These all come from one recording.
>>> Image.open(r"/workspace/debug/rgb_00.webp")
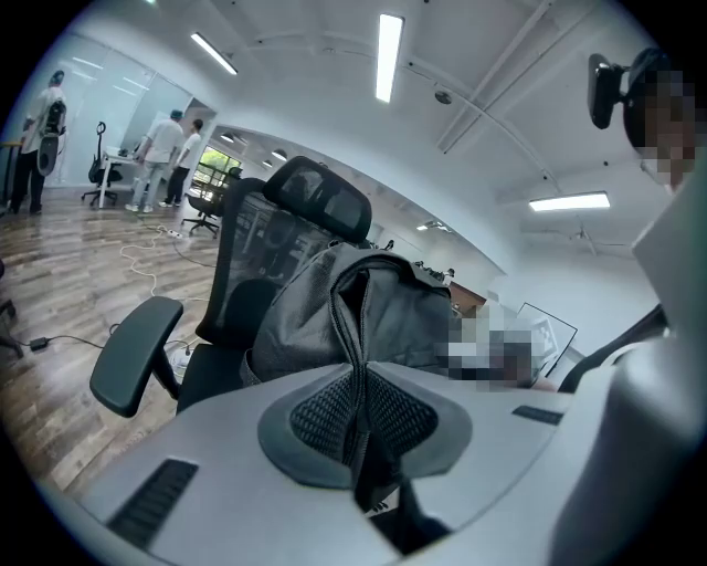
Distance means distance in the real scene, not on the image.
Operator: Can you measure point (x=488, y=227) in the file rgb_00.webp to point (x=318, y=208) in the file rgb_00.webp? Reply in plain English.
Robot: The Euclidean distance from point (x=488, y=227) in the file rgb_00.webp to point (x=318, y=208) in the file rgb_00.webp measures 3526 millimetres.
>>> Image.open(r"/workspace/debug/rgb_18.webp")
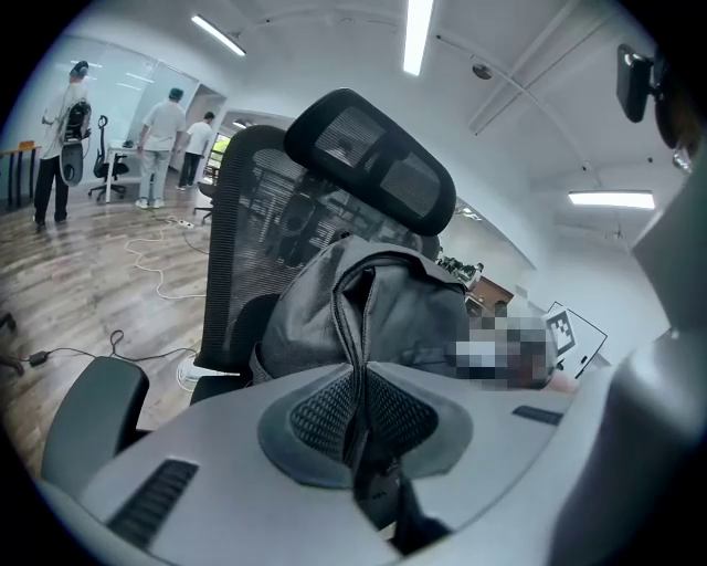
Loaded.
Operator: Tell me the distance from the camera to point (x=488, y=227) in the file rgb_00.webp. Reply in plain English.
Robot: The camera sees point (x=488, y=227) in the file rgb_00.webp at a depth of 2632 millimetres.
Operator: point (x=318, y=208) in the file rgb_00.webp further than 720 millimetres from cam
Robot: Nope
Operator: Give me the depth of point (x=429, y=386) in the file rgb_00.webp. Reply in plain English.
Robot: Looking through the camera, point (x=429, y=386) in the file rgb_00.webp is about 67 millimetres away.
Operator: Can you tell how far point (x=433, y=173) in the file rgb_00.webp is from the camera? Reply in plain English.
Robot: As far as I can tell, point (x=433, y=173) in the file rgb_00.webp is 2446 millimetres from the camera.
